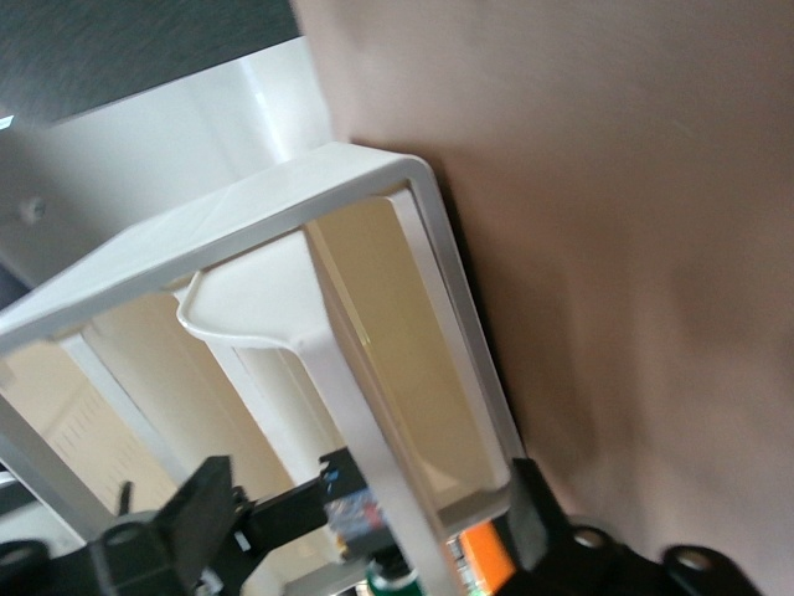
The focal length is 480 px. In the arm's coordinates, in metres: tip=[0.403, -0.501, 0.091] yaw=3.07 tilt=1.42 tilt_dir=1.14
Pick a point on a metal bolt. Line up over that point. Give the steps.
Metal bolt: pixel (687, 558)
Spot straight below the gripper: (611, 372)
Offset right in the image: about 0.036 m
Offset up in the image: about 0.069 m, ignoring height (the point only appears below the landing spot because of the viewpoint)
Image right, in the arm's axes = (cos(yaw), sin(yaw)) = (cos(3.07), sin(3.07)) = (-0.997, 0.072)
Image up, in the arm's axes = (-sin(yaw), cos(yaw)) = (-0.072, -0.997)
Move = offset right * image right + offset up * image up = 0.036 * (-0.997, 0.072) + 0.069 * (-0.072, -0.997) = (-0.041, -0.066) m
New position = tip + move = (0.403, -0.501) + (-0.041, -0.066) = (0.362, -0.567) m
Length of the move = sqrt((-0.041)^2 + (-0.066)^2) = 0.078 m
Lined up already (within 0.02 m)? 0.078 >= 0.02, so no
